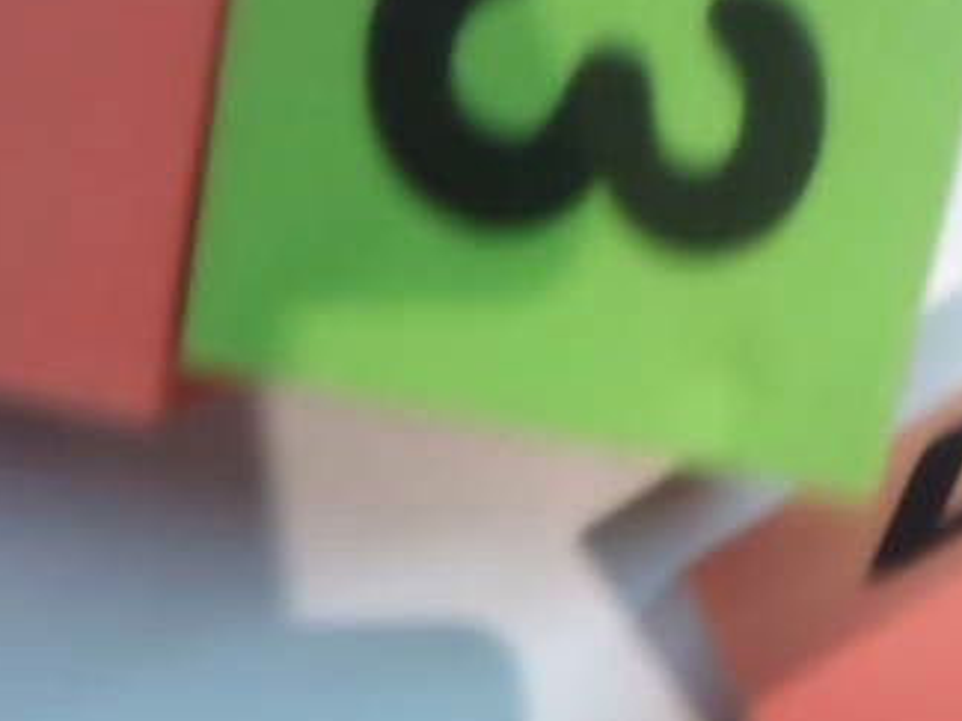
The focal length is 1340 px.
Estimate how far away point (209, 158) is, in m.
0.092
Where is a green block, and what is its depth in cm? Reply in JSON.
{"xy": [604, 188], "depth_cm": 9.3}
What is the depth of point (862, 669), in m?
0.102
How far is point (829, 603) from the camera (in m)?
0.113
